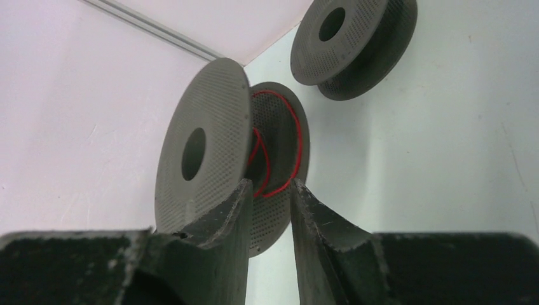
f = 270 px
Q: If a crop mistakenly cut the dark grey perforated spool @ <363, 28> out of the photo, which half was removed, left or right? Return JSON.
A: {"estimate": "right"}
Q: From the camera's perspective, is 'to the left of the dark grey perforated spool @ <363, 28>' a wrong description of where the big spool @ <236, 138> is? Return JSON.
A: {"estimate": "no"}
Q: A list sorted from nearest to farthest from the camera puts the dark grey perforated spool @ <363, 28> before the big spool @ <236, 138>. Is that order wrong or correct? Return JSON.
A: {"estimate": "wrong"}
